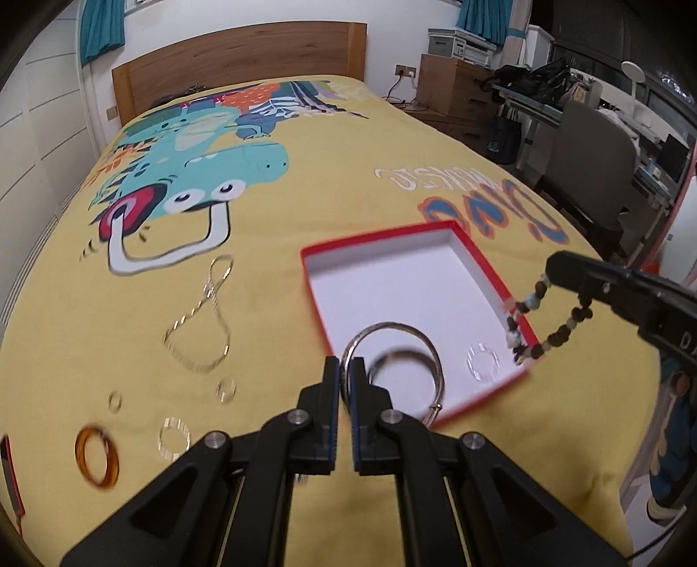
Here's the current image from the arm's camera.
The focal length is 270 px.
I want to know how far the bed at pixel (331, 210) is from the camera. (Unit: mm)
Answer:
It's about 389 mm away.
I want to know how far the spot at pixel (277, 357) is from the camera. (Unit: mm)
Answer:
It's about 247 mm away.
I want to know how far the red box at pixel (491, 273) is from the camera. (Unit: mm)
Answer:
It's about 278 mm away.
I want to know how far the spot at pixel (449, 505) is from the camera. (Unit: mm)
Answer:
It's about 43 mm away.
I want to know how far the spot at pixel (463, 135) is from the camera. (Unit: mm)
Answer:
It's about 1473 mm away.
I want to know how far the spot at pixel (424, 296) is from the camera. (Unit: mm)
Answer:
It's about 296 mm away.
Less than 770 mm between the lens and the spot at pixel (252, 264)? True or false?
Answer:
true
